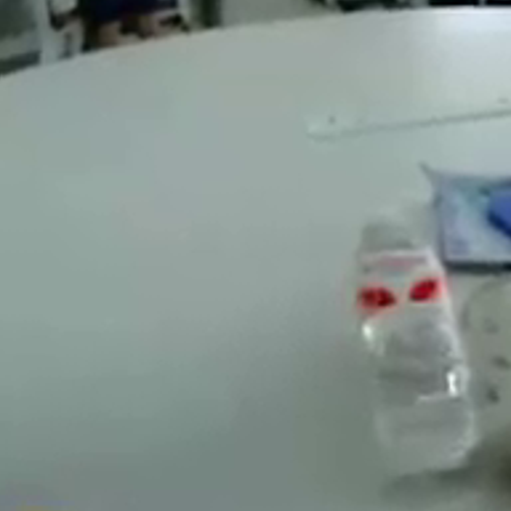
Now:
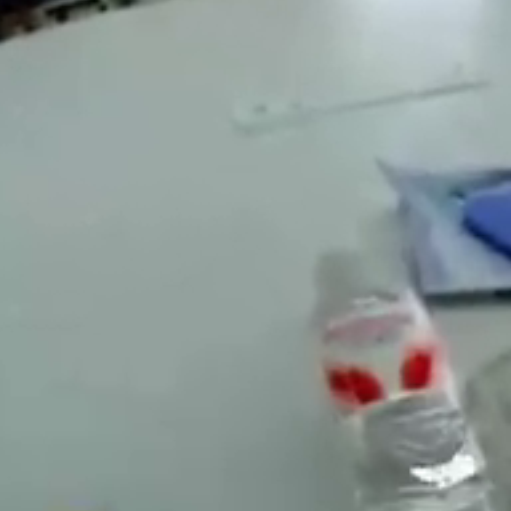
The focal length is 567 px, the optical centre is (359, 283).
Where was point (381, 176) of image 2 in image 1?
[423, 176]
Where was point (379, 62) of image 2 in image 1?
[436, 89]
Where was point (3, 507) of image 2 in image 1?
[95, 387]
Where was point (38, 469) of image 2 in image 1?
[127, 362]
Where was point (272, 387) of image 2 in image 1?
[319, 317]
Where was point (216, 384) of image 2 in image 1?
[276, 313]
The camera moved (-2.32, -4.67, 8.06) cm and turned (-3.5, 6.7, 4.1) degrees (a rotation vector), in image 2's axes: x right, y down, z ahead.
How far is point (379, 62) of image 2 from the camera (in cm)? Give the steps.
In image 1: (436, 89)
Lens distortion: too large to triangulate
Estimated depth ≈ 59.8 cm
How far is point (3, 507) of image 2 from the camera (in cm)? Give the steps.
In image 1: (95, 387)
Lens distortion: too large to triangulate
Estimated depth ≈ 20.6 cm
